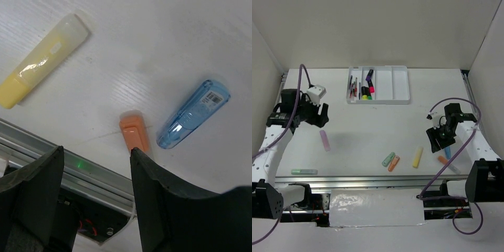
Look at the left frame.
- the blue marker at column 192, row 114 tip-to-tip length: 8.5 cm.
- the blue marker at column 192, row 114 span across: 2.5 cm.
